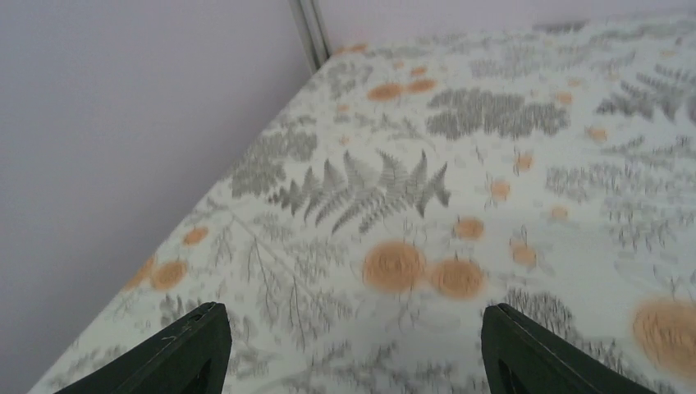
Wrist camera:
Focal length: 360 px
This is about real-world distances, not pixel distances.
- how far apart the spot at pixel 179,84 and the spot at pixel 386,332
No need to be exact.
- About 304 mm
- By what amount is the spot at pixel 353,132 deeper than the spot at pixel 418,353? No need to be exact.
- About 173 mm
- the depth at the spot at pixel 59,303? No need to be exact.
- About 272 mm
